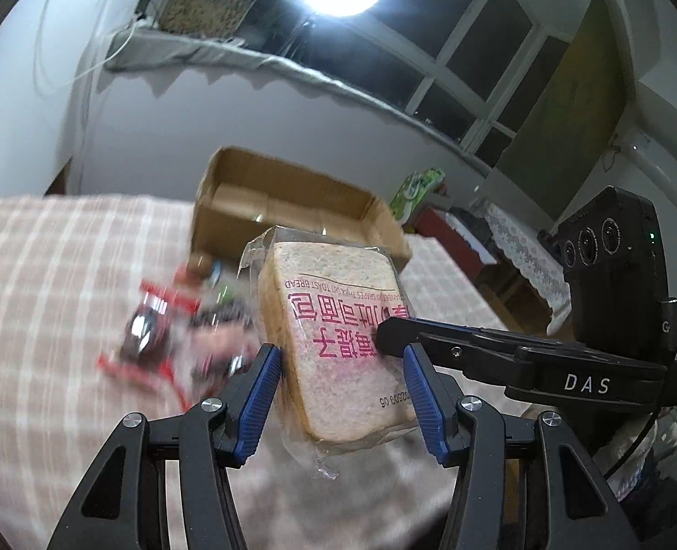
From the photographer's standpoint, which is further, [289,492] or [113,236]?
[113,236]

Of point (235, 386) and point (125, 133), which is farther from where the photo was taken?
point (125, 133)

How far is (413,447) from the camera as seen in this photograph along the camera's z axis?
0.708ft

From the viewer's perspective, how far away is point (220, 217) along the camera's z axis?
0.794ft

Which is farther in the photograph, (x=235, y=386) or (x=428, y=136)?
(x=428, y=136)

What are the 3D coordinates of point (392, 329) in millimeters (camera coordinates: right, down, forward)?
(25, 25, 130)

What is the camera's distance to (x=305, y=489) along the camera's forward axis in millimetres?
156

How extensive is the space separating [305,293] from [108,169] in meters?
0.771

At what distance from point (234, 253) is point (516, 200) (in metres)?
1.596

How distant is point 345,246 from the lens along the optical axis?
6.21 inches

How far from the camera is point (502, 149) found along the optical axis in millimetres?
1979

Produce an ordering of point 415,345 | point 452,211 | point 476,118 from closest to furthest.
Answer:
point 415,345, point 452,211, point 476,118

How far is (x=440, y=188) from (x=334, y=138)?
489 mm

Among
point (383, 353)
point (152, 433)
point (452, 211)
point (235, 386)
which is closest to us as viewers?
point (152, 433)

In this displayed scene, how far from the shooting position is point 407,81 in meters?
1.430

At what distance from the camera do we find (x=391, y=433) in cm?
11.8

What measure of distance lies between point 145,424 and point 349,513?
6.67 inches

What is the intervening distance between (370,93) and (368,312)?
1.669 metres

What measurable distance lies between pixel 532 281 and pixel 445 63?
144.7cm

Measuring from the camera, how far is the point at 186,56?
43.3 cm

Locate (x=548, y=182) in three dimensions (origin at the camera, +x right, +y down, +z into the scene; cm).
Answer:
(131.7, -58.3, 136.3)

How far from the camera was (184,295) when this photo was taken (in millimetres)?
232

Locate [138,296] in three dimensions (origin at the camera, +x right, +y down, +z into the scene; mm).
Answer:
(-176, 19, 204)
